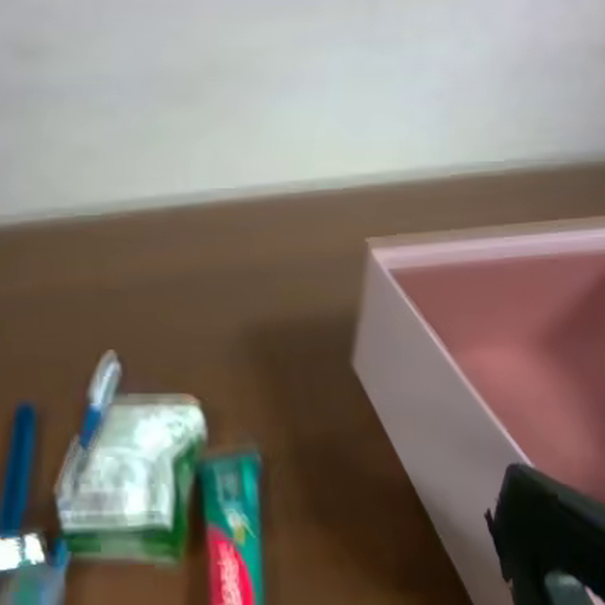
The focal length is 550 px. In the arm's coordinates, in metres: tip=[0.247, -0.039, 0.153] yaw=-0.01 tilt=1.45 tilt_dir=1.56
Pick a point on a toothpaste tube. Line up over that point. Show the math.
Toothpaste tube: at (229, 473)
Going straight down, the gripper lands: below the picture
Offset right in the picture ≈ -0.007 m
Offset up in the picture ≈ 0.131 m
Picture right, in the arm's axes = (cos(yaw), sin(yaw)) = (cos(-0.01), sin(-0.01)) = (1.000, -0.010)
Picture up, in the arm's axes = (-sin(yaw), cos(yaw)) = (0.010, 1.000)
Move = offset right × picture right + offset up × picture up = -0.007 × (1.000, -0.010) + 0.131 × (0.010, 1.000) = (-0.006, 0.131) m
Goal = tip + move = (0.247, -0.039) + (-0.006, 0.131) = (0.241, 0.092) m
Length of the move = √((-0.006)² + 0.131²) = 0.131 m
Lined up before moving (within 0.02 m)? 0.131 ≥ 0.02, so no
